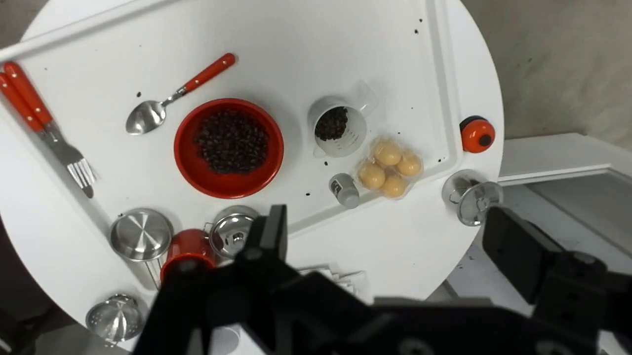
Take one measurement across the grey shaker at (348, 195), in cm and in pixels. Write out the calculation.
Physical span ≈ 7.1 cm
Edges: (335, 175), (356, 206)
Span in pixels = √((356 - 335)² + (206 - 175)²) = 37 px
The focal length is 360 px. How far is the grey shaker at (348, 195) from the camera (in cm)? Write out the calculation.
Distance = focal length · physical span / span in pixels = 360 · 7.1 / 37 = 69.1 cm
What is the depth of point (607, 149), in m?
1.467
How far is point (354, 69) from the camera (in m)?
0.594
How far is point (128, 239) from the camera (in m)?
0.639
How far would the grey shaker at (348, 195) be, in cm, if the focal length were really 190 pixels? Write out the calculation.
Distance = focal length · physical span / span in pixels = 190 · 7.1 / 37 = 36.5 cm
